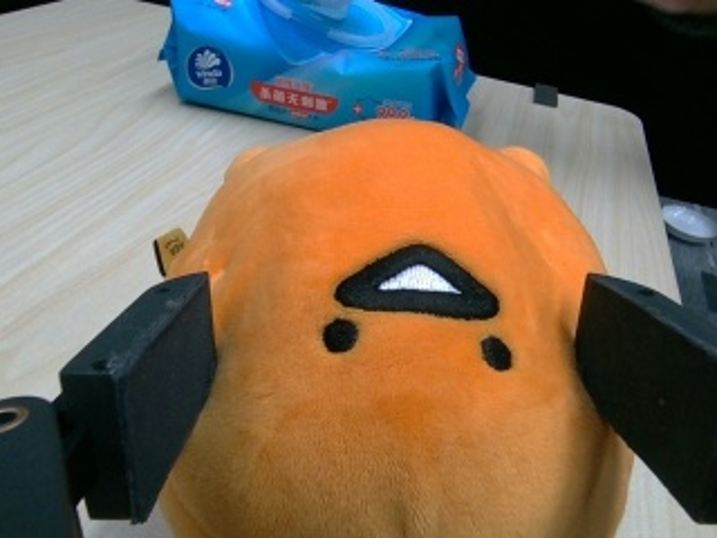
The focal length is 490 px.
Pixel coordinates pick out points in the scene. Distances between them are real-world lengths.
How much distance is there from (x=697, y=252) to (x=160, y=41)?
5.095 feet

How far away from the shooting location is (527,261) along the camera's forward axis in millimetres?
97

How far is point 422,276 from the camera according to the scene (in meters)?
0.088

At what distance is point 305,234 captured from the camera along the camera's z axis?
0.092m

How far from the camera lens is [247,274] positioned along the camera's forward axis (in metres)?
0.095

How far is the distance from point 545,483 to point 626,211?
27.9cm

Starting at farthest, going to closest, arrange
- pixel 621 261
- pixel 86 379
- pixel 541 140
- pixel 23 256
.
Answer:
pixel 541 140 → pixel 621 261 → pixel 23 256 → pixel 86 379

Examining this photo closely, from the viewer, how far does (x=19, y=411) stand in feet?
0.189

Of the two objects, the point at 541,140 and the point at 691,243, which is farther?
the point at 691,243

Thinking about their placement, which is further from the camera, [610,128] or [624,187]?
[610,128]

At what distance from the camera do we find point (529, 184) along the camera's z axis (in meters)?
0.111

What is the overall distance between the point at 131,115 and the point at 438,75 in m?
0.209

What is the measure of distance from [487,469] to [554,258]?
0.161ft

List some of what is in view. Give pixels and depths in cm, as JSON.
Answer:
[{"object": "plush toy", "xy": [404, 447], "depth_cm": 7.4}]

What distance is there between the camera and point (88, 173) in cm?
27.5

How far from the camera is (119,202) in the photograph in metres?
0.258

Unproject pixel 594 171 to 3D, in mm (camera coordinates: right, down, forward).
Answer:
(166, -69, 343)

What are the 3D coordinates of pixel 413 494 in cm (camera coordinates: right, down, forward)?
(0.8, 3.3, 7.2)
